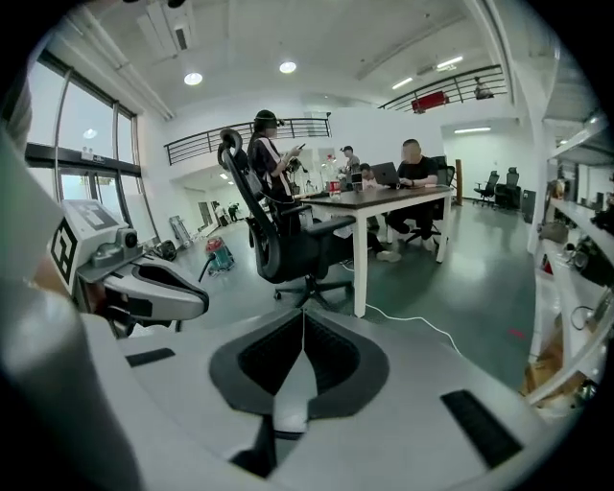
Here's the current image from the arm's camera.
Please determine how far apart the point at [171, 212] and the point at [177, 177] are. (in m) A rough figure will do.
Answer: 1.2m.
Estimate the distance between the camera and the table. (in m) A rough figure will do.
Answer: 0.7m.
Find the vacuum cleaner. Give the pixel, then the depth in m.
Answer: [219, 256], 1.9m
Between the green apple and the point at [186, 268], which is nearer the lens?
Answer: I can't find the green apple in this picture.
